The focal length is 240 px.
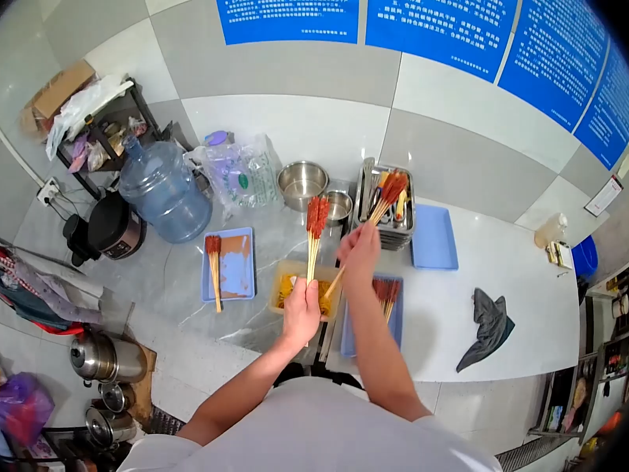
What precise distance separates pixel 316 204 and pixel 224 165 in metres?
0.470

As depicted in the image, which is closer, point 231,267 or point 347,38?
point 347,38

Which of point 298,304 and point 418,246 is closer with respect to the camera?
point 298,304

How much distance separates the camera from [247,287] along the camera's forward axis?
0.818 meters

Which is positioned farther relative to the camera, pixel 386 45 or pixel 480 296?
pixel 480 296

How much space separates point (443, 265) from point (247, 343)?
758 mm

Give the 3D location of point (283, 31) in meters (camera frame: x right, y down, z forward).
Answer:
(-0.074, -0.572, 0.497)

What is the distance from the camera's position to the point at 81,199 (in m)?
0.967

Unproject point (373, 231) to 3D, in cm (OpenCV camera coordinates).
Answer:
(11.5, -0.8, 46.4)

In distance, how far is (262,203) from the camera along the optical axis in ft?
2.849

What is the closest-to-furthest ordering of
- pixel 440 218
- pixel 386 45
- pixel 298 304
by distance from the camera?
pixel 298 304, pixel 386 45, pixel 440 218

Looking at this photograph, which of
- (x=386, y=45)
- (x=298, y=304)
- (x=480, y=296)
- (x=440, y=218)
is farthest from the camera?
(x=440, y=218)

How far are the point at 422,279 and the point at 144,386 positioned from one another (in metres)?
1.924

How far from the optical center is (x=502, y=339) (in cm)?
67.7

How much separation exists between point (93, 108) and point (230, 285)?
883mm

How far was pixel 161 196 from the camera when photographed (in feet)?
2.847

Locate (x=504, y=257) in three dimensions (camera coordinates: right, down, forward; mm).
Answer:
(801, 88, 782)

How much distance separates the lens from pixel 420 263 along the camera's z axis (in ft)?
2.674

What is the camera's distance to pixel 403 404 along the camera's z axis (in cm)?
32.6

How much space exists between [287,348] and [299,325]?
0.049 metres

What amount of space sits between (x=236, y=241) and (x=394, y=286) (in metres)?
0.606

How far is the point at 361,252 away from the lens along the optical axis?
43.8 cm

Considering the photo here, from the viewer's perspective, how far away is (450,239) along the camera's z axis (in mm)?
863
